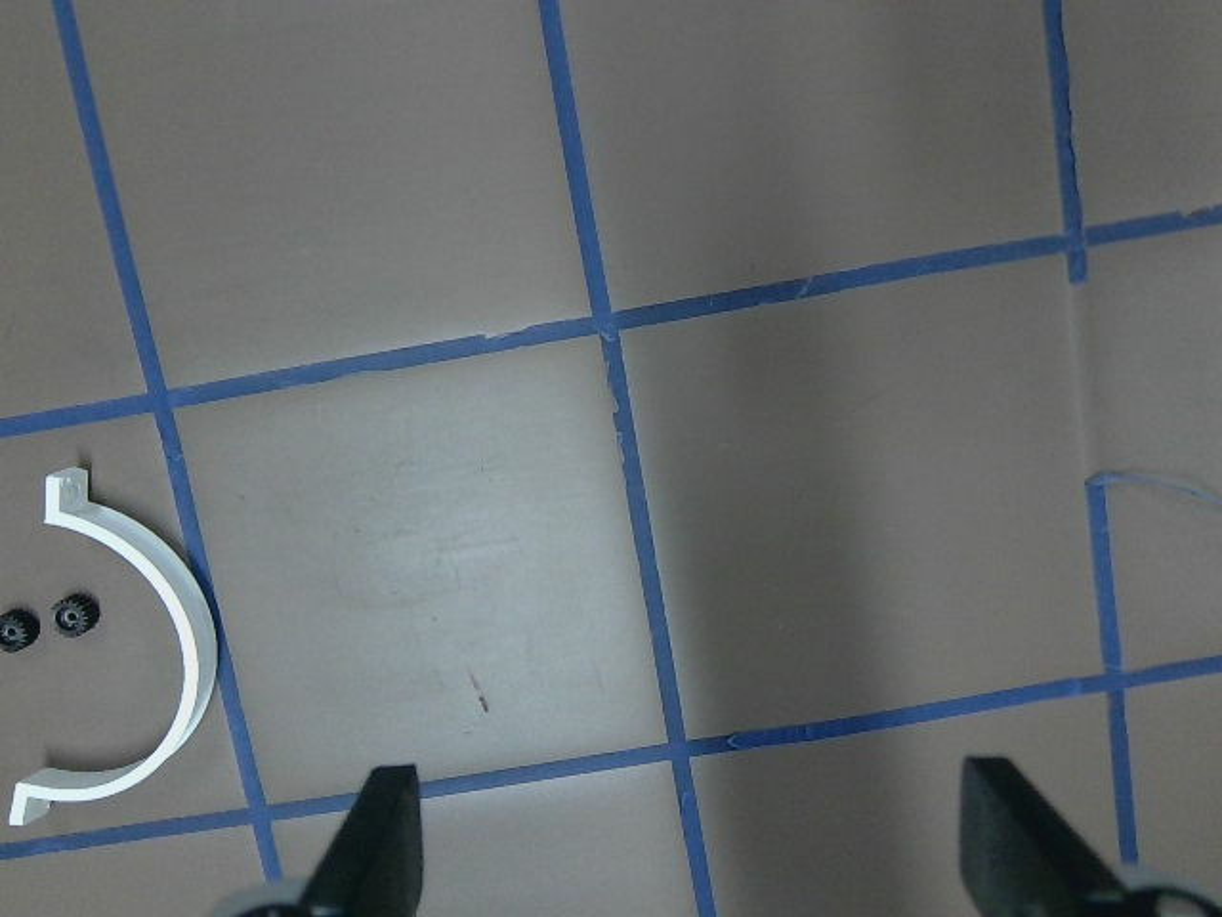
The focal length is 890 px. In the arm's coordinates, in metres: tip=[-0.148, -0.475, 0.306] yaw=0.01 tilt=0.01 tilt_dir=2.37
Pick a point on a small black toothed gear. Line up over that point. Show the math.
Small black toothed gear: at (79, 612)
Spot straight below the gripper: (650, 508)
Error right in the image: about -0.313 m
Error up in the image: about -0.049 m
Image right, in the arm's axes = (cos(yaw), sin(yaw)) = (cos(0.01), sin(0.01)) = (1.000, 0.010)
Image up, in the arm's axes = (-sin(yaw), cos(yaw)) = (-0.010, 1.000)
Move = error right * image right + error up * image up = -0.313 * (1.000, 0.010) + (-0.049) * (-0.010, 1.000) = (-0.313, -0.052) m
New position = tip + move = (-0.148, -0.475) + (-0.313, -0.052) = (-0.461, -0.527) m
Length of the move = sqrt((-0.313)^2 + (-0.052)^2) = 0.317 m
Already lined up (within 0.02 m)? 0.317 >= 0.02, so no
